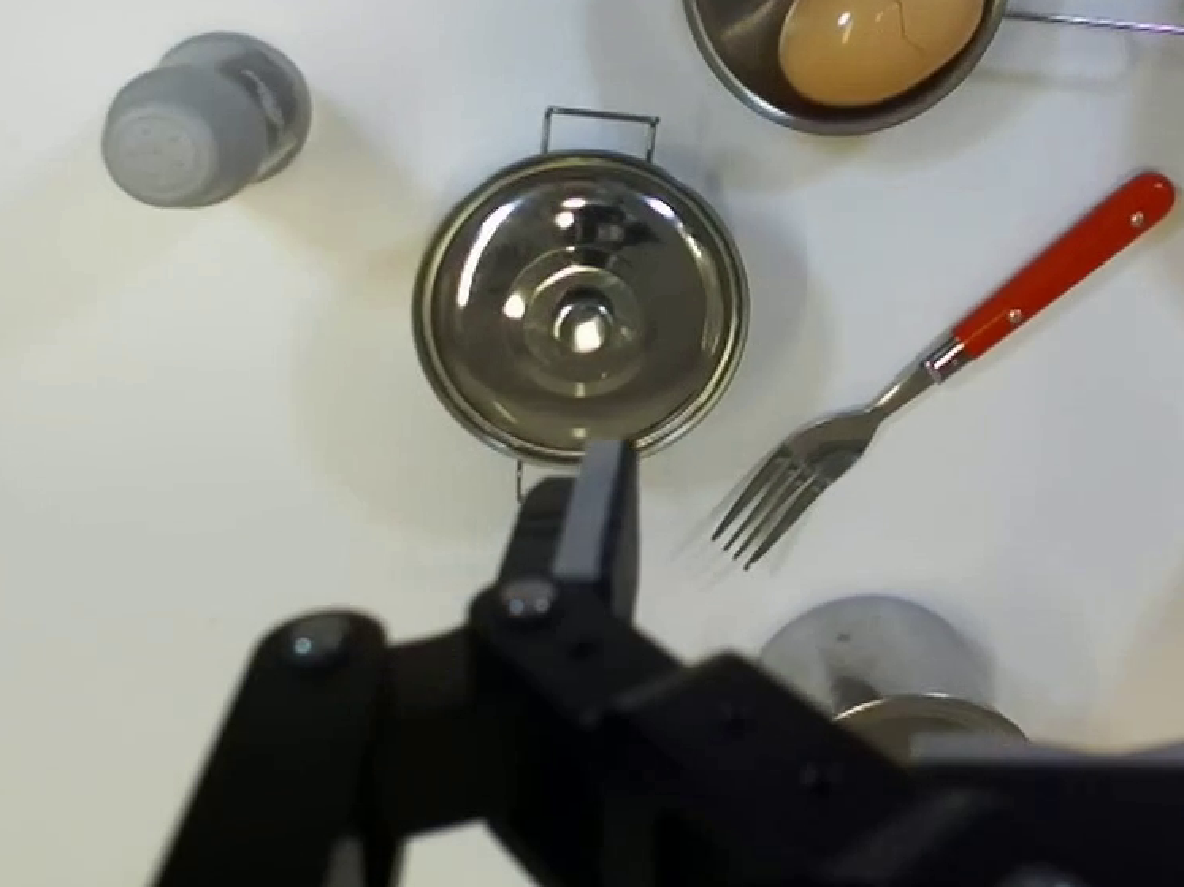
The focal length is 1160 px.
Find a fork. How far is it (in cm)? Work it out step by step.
Pixel: (942, 358)
Opposite edges: (720, 544), (1158, 173)
Size in the image = sqrt((1158 - 720)**2 + (544 - 173)**2) = 574 px
True size ~ 19.5 cm
Distance = focal length * true size / size in the image = 1160 * 19.5 / 574 = 39.4 cm
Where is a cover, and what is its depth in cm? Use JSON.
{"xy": [580, 304], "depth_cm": 34.6}
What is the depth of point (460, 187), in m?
0.365
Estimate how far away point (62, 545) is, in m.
0.389
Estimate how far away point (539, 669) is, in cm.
10.5
